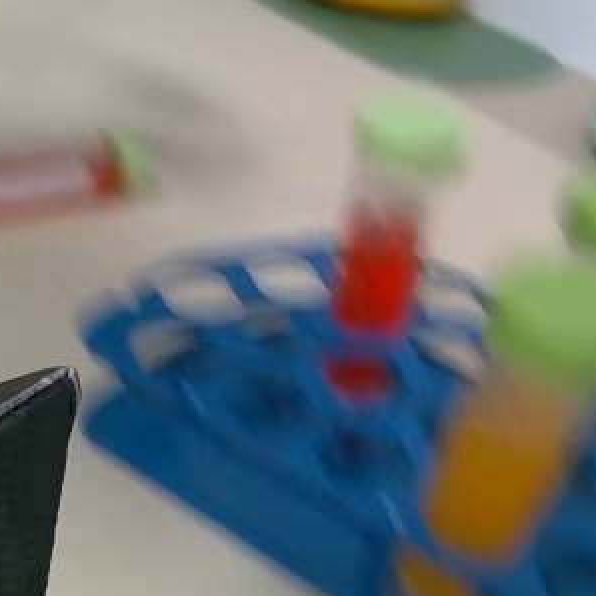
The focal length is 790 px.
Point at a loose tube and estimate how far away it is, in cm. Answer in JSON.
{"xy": [29, 181], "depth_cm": 38.0}
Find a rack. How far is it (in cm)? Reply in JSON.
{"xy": [251, 453], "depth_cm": 22.9}
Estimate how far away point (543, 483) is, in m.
0.189
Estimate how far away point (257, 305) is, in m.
0.288
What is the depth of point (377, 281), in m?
0.263
